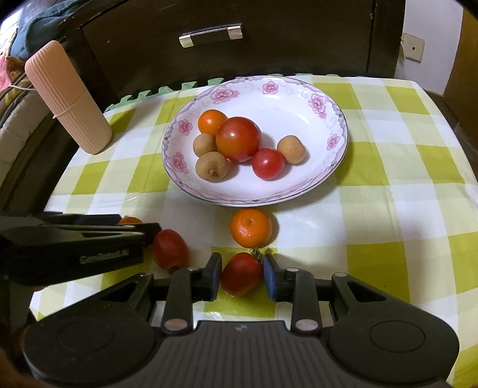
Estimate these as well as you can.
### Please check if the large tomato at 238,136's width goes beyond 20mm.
yes

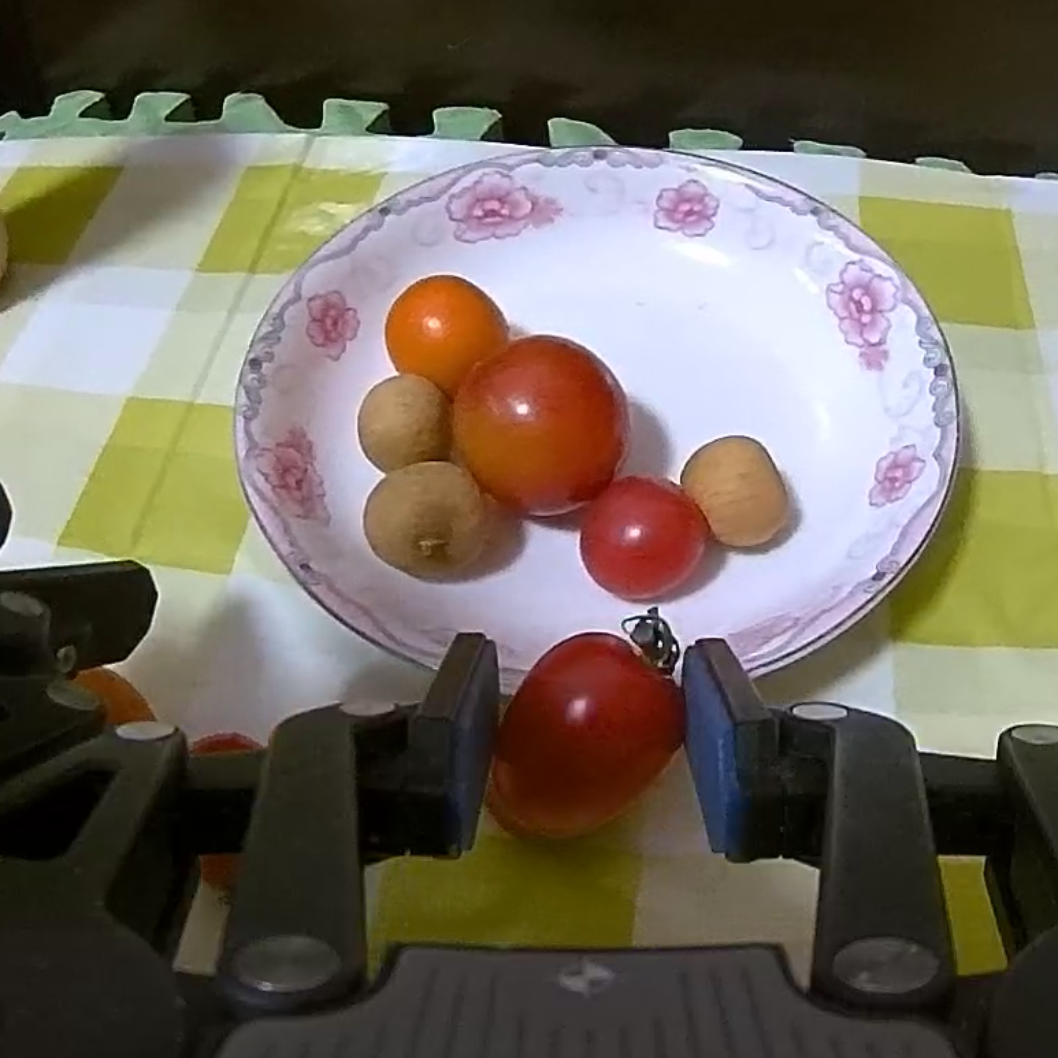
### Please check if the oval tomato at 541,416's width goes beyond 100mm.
no

